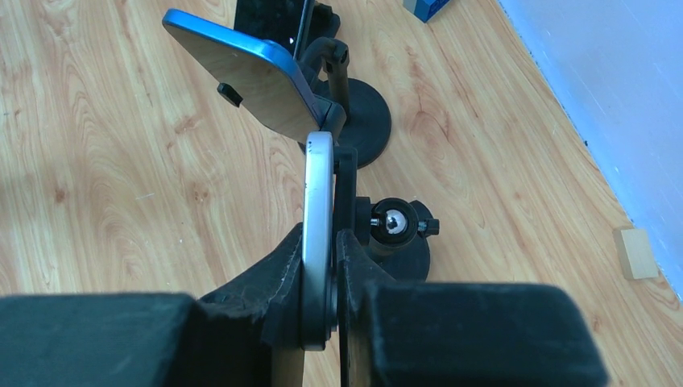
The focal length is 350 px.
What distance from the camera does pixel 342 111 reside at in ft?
0.708

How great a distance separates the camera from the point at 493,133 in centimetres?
40.0

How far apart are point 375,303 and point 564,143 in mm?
447

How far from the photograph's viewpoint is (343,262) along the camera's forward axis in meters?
0.100

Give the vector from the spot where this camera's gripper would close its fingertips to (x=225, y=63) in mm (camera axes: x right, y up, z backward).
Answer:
(-50, 82, -22)

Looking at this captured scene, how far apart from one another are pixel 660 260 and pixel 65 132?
69.6 centimetres

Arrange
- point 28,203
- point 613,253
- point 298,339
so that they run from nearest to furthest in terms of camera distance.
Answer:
1. point 298,339
2. point 613,253
3. point 28,203

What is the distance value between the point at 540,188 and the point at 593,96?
0.373ft

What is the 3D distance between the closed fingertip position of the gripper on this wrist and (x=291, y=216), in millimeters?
246

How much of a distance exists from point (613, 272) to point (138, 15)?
65.1cm

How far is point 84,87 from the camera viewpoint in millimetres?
438

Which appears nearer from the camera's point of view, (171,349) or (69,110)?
(171,349)

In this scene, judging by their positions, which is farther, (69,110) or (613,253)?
(69,110)

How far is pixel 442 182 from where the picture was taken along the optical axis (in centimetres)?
39.1

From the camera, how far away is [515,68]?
416 mm

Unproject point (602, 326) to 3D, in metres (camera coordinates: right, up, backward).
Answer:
(0.272, -0.139, -0.352)

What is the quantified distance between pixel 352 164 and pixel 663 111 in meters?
0.323

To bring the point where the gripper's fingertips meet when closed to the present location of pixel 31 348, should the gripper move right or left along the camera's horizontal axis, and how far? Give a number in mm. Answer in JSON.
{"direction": "left", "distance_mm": 21}

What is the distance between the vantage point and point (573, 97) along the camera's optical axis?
400 mm

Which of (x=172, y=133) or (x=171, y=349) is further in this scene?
(x=172, y=133)

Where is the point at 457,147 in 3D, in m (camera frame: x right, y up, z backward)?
(0.138, 0.050, -0.399)

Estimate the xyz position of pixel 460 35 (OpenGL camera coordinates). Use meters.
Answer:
(0.153, 0.194, -0.429)

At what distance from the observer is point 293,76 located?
0.153 metres

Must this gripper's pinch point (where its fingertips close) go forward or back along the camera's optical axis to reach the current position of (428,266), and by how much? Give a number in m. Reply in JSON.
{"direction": "forward", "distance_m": 0.210}

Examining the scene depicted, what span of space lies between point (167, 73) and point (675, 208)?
58.0 cm

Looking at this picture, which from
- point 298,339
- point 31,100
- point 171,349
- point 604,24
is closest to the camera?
point 171,349

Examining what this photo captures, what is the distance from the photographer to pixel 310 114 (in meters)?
0.189
